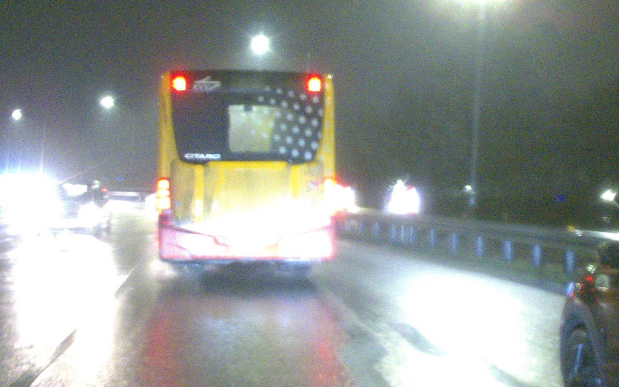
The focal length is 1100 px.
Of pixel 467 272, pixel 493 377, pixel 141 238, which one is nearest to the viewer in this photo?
pixel 493 377

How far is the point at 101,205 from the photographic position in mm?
30392

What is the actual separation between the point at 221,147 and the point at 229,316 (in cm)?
227

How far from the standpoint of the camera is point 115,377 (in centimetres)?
839

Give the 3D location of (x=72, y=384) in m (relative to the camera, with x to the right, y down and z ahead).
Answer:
(-1.73, 1.42, 8.13)

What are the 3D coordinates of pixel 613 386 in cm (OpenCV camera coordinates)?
(178, 114, 645)

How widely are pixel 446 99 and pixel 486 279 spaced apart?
3607 centimetres

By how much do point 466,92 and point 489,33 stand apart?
1041 inches

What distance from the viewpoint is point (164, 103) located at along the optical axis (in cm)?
1496

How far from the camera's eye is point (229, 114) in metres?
14.9

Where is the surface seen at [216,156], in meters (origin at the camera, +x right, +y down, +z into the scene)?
(-1.23, -0.45, 14.92)

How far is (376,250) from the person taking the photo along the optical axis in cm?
2497

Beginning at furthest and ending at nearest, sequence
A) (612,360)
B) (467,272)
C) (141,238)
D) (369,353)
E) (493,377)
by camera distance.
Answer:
(467,272) > (141,238) > (369,353) > (493,377) > (612,360)

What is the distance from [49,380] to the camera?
27.2 feet

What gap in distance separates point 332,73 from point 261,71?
3.20 feet

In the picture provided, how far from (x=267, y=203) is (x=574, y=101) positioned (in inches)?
1699

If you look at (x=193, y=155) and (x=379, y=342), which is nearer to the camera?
(x=379, y=342)

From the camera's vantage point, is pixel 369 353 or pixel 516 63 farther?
pixel 516 63

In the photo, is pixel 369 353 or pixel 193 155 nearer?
pixel 369 353

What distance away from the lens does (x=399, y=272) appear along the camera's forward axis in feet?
83.8

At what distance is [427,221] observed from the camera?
2540 centimetres

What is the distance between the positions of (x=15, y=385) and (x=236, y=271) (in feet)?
23.1

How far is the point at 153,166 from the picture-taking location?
1485 cm
